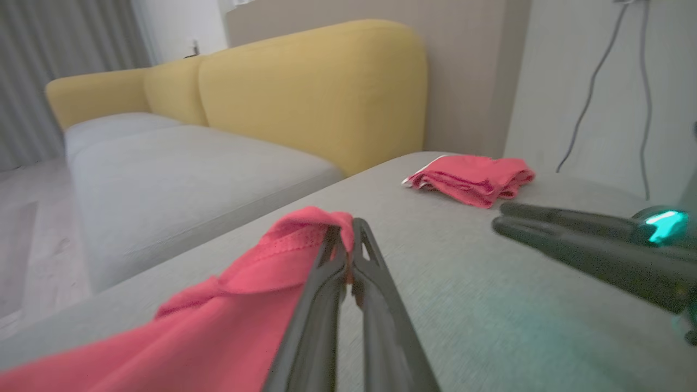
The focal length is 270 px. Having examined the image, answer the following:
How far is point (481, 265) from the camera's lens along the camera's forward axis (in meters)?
0.276

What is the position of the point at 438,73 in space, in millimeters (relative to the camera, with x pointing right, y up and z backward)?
(270, 411, -802)

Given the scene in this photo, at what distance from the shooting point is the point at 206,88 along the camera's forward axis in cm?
128.0

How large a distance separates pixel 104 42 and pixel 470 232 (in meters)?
3.715

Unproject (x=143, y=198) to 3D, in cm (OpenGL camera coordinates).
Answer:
(-42.4, 2.0, -53.6)

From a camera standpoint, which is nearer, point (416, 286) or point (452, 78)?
point (416, 286)

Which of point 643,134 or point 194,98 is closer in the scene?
point 643,134

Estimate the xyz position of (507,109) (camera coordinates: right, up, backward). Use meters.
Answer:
(0.497, 0.310, -0.823)

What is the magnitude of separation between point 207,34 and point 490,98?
5.959 feet

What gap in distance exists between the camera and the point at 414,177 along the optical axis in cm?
42.2

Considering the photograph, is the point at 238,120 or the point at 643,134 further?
the point at 238,120

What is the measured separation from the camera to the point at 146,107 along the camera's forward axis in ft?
7.000

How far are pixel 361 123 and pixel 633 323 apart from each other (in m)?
0.614

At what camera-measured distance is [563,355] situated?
198 millimetres

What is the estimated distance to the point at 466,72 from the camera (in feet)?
2.456

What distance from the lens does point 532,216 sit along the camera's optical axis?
0.181 metres

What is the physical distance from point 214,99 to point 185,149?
0.543 meters

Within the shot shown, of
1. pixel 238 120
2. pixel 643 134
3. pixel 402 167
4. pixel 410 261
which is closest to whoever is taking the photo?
pixel 410 261

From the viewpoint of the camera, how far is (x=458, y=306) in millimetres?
233

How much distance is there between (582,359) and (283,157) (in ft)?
2.300

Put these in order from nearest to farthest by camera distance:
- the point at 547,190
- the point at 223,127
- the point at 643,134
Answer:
the point at 547,190 < the point at 643,134 < the point at 223,127

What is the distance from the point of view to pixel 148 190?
0.564 metres

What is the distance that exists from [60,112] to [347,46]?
245.5cm
